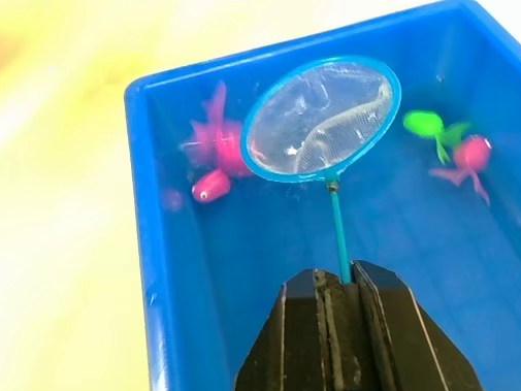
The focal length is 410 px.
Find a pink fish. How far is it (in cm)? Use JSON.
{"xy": [471, 154], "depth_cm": 21.3}
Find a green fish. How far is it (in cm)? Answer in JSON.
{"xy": [426, 124], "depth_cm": 22.9}
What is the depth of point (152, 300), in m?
0.136
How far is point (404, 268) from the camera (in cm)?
19.5
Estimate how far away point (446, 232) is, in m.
0.203
